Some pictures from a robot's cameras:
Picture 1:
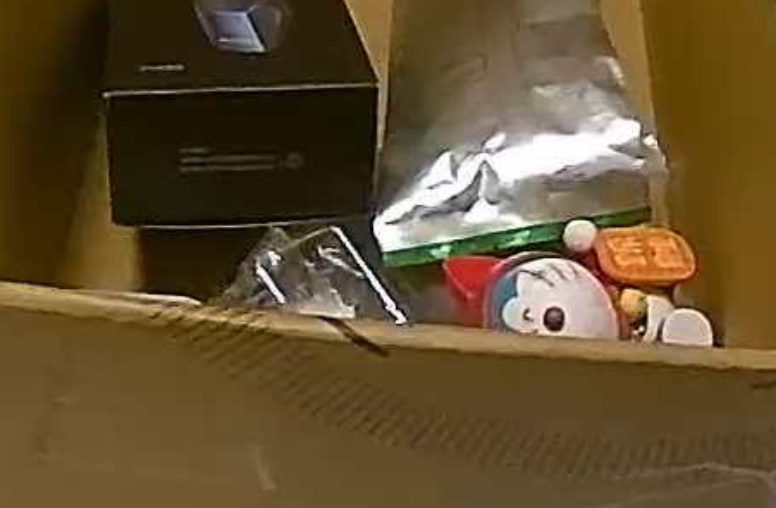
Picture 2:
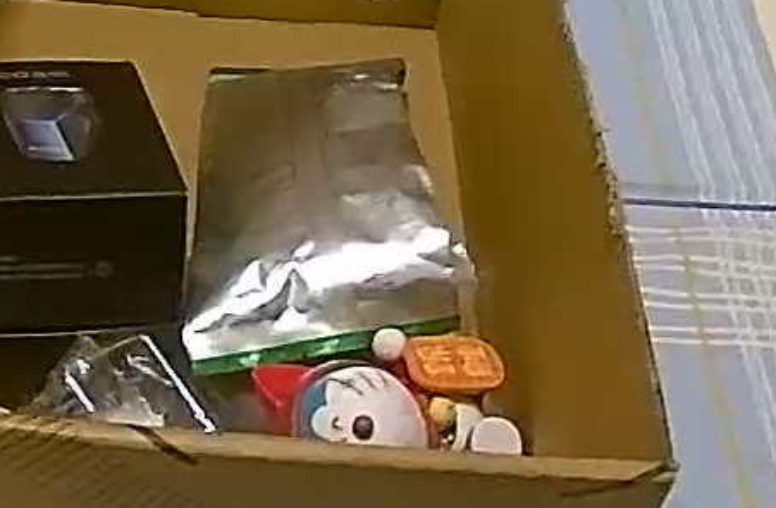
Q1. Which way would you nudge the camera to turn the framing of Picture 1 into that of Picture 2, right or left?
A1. Right

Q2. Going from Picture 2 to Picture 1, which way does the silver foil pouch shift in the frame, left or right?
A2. Right

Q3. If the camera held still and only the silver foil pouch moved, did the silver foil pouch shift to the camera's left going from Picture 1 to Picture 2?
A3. Yes

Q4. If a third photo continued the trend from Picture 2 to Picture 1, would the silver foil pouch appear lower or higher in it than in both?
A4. Higher

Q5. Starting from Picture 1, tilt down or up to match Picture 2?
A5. Up

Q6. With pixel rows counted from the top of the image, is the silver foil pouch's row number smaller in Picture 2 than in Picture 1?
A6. No

